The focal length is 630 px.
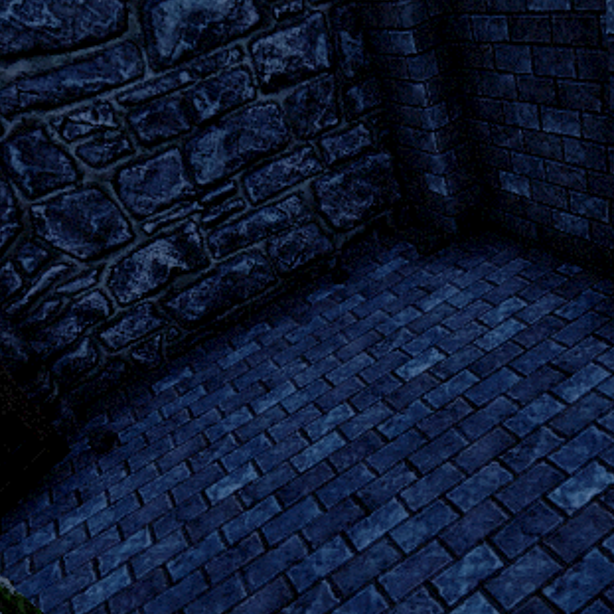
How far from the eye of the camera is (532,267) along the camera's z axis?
482cm

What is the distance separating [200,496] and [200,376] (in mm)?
1338

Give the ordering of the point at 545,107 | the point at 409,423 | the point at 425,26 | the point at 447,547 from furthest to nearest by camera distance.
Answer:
the point at 425,26 → the point at 545,107 → the point at 409,423 → the point at 447,547

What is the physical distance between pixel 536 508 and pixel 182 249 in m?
3.37

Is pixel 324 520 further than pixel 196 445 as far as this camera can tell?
No

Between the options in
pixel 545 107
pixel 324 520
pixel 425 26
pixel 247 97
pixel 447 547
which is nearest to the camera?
pixel 447 547

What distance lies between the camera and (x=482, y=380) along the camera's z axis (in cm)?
398

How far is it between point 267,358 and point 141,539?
1.71 metres

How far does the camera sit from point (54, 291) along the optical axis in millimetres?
4909

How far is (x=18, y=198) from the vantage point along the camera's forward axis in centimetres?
461

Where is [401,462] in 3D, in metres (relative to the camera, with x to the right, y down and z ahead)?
(0.57, 0.94, 3.64)

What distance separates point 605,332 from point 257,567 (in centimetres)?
260

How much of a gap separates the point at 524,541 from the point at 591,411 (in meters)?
0.95

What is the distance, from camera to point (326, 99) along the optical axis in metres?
5.28

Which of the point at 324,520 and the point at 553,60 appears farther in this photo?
the point at 553,60

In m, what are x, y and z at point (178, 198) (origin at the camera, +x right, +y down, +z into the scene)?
(-0.97, -0.81, 5.06)

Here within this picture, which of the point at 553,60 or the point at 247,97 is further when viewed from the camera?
the point at 247,97

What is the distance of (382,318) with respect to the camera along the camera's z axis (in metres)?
4.95

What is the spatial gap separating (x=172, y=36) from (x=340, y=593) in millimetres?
3817

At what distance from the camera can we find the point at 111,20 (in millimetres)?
4477

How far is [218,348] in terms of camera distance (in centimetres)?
543

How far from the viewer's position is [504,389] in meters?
3.84

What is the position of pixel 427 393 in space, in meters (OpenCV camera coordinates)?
(0.80, 0.58, 4.06)
